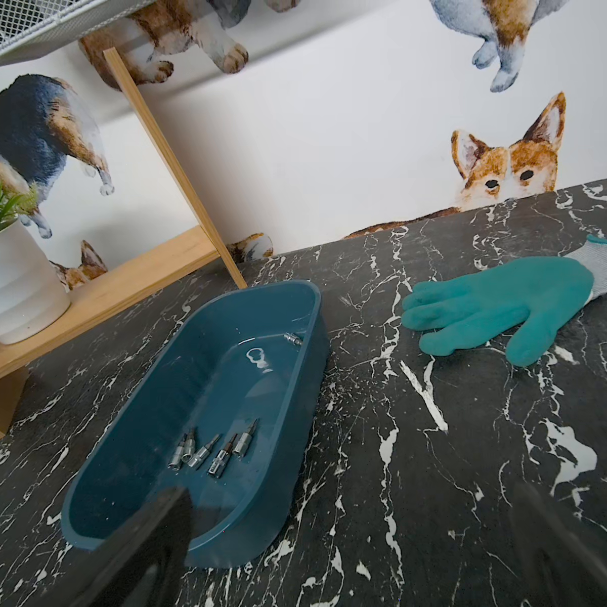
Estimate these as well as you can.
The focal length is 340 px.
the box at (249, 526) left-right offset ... left by 6.6 cm
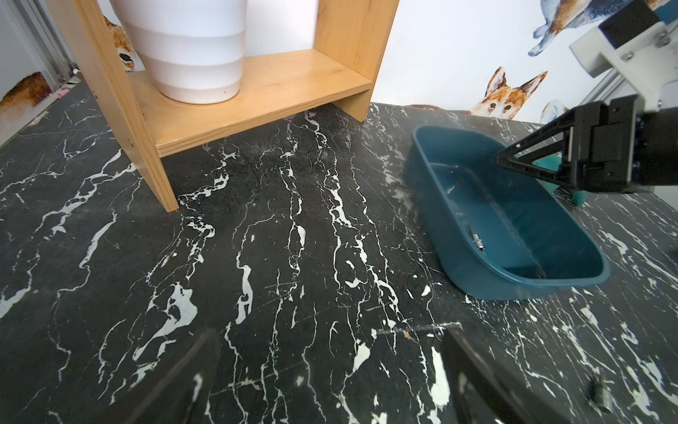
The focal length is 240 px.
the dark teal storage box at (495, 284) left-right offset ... right by 15.5 cm
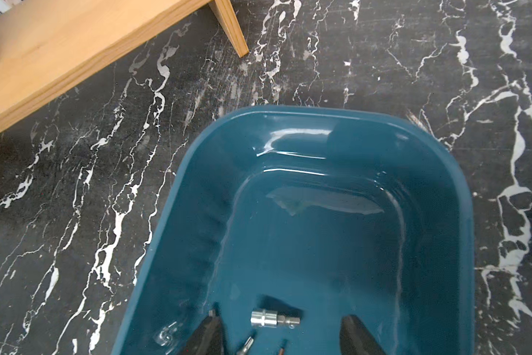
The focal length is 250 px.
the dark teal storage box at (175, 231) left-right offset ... left by 7.1 cm
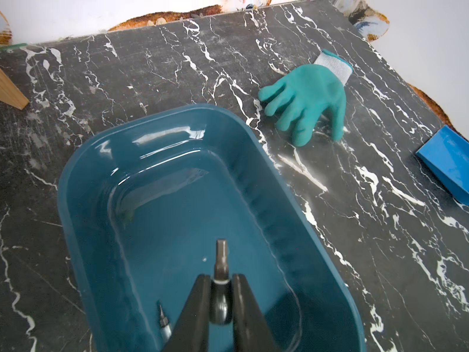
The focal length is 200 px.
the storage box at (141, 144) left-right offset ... left by 7.8 cm
